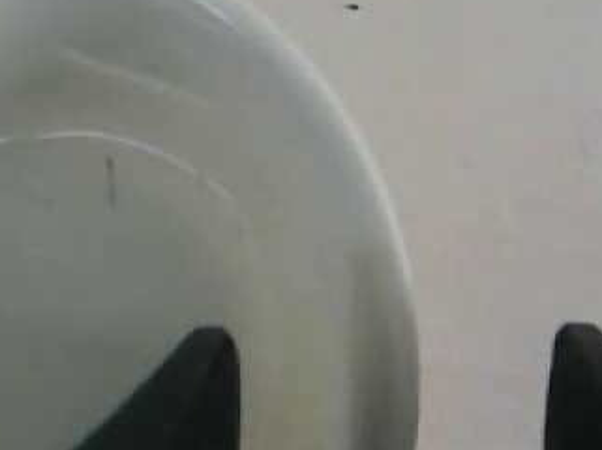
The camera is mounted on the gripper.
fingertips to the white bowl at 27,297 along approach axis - 0.047 m
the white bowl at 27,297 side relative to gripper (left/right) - left
